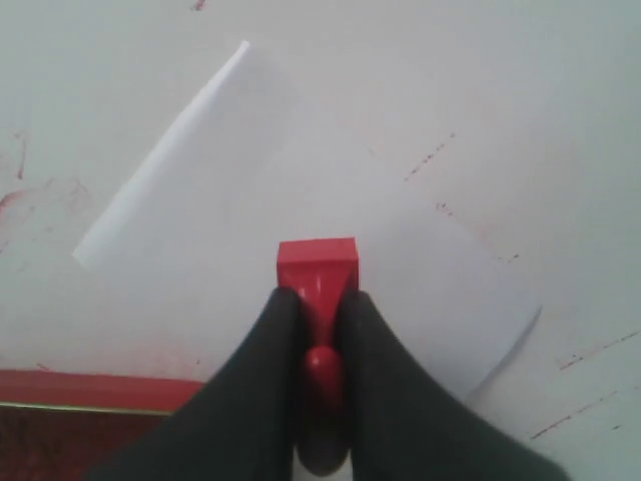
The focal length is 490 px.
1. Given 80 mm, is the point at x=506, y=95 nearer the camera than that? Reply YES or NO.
NO
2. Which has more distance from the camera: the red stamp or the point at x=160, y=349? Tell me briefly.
The more distant is the point at x=160, y=349.
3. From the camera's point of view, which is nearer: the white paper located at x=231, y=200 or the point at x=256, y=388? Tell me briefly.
The nearer one is the point at x=256, y=388.
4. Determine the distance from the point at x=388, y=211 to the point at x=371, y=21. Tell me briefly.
Around 66 mm.
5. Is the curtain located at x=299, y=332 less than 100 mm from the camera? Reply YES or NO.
I can't tell, because I don't see any curtain.
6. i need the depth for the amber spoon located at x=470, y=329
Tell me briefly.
This image doesn't seem to have an amber spoon in it.
